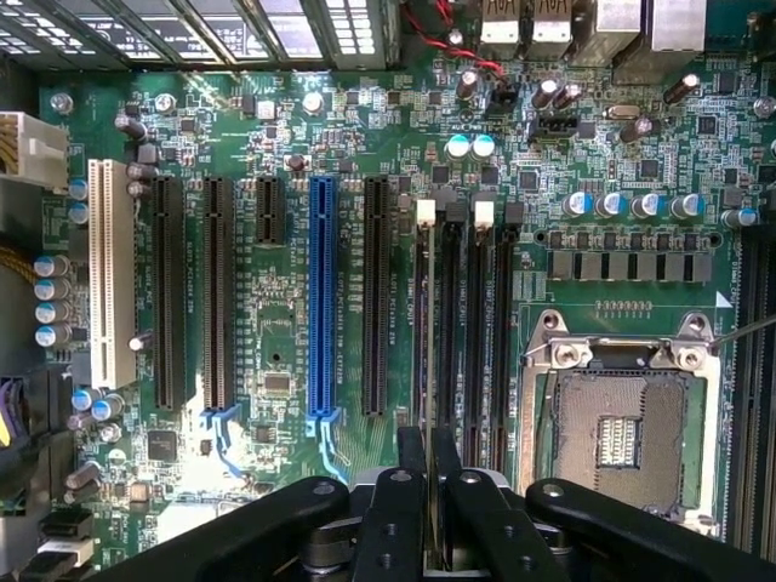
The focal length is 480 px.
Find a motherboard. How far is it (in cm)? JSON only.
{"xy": [361, 255], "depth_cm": 18.7}
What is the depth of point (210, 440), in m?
0.193
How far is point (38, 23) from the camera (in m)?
0.153
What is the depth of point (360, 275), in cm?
18.7
